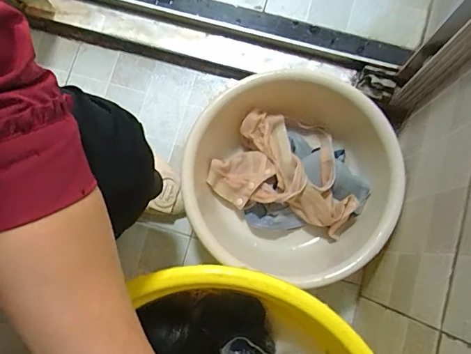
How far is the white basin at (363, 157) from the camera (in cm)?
64.1
